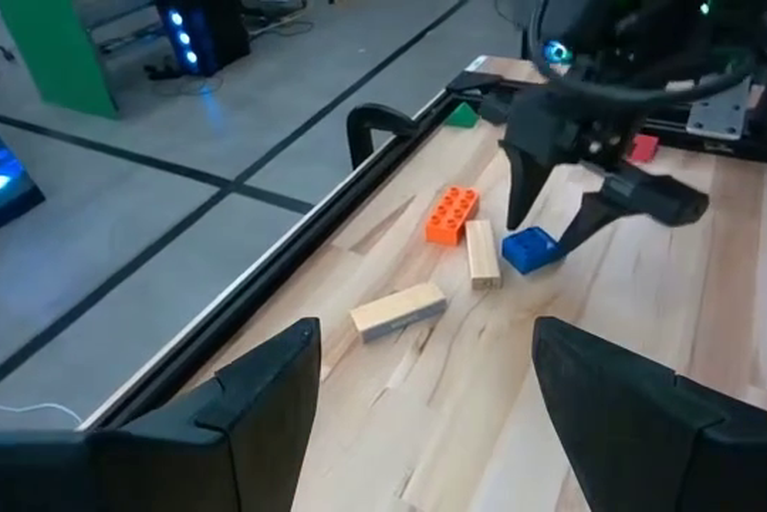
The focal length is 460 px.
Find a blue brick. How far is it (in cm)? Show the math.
Pixel: (531, 251)
Opposite edges: (506, 259), (553, 239)
Size in pixels = sqrt((553 - 506)**2 + (259 - 239)**2) = 51 px
Actual size ~ 4.4 cm
Distance = focal length * actual size / size in pixels = 460 * 4.4 / 51 = 39.7 cm
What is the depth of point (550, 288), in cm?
38.5
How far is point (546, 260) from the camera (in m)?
0.399
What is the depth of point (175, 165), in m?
2.300
